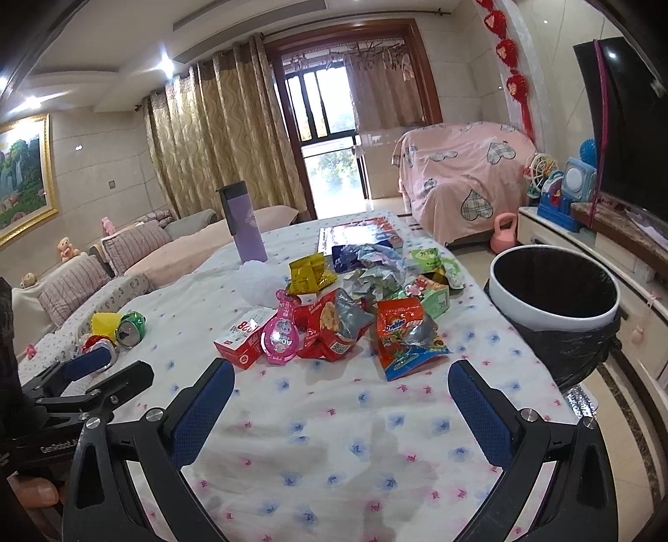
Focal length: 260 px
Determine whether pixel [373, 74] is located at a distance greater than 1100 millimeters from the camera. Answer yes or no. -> yes
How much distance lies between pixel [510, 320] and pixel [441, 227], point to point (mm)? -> Roughly 1246 millimeters in a straight line.
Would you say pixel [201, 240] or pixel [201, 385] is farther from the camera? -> It's pixel [201, 240].
